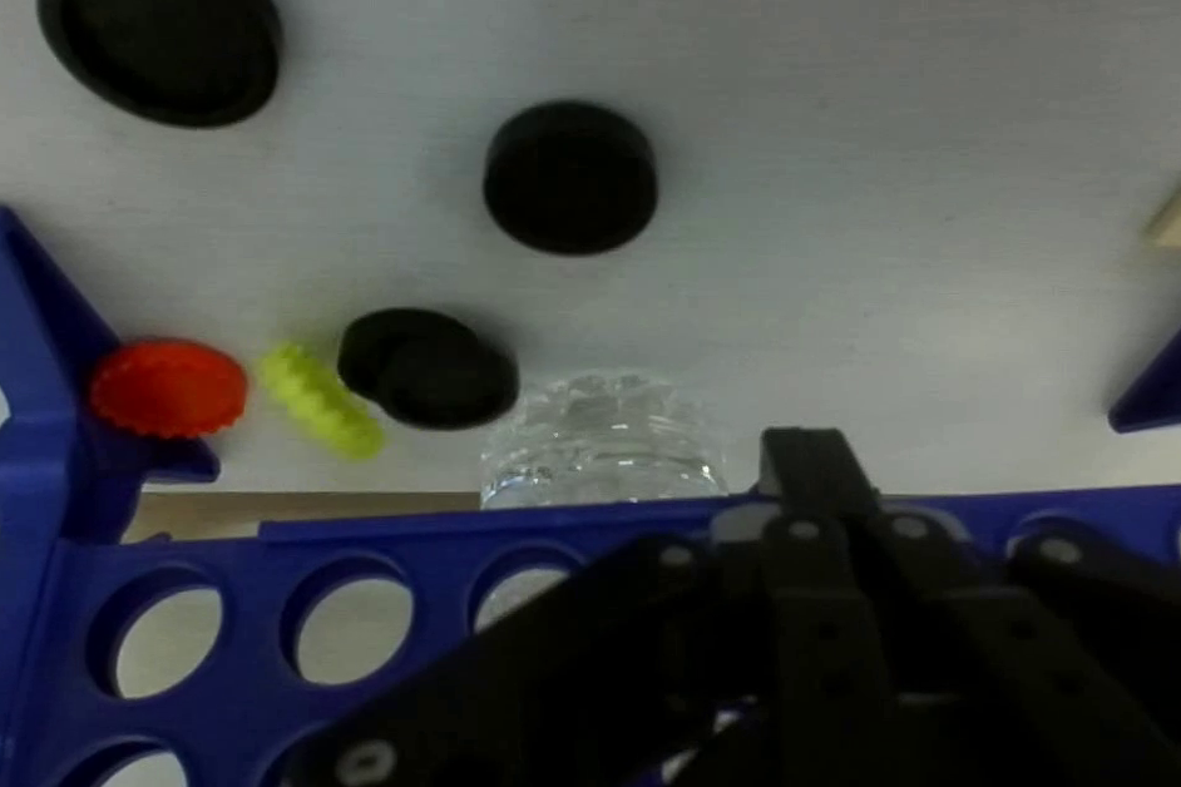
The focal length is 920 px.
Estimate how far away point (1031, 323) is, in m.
0.226
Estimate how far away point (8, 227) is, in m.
0.171
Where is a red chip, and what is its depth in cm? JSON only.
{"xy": [167, 387], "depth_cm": 20.7}
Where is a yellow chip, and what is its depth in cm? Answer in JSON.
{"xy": [322, 399], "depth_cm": 21.9}
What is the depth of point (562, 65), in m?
0.153
